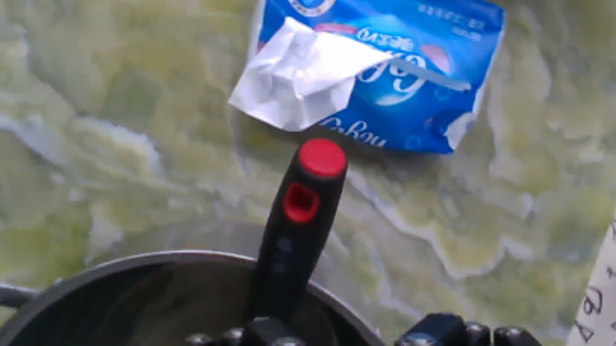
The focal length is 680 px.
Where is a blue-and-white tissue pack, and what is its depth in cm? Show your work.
Position in the image: (376, 40)
Opposite edges: (253, 23), (483, 84)
Apparent size = √((483 - 253)² + (84 - 23)²) = 238 px
Actual size ≈ 14.1 cm
Distance = focal length × actual size / apparent size = 680 × 14.1 / 238 = 40.3 cm
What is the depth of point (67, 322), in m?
0.404
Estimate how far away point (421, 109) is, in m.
0.412
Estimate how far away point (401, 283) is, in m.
0.475
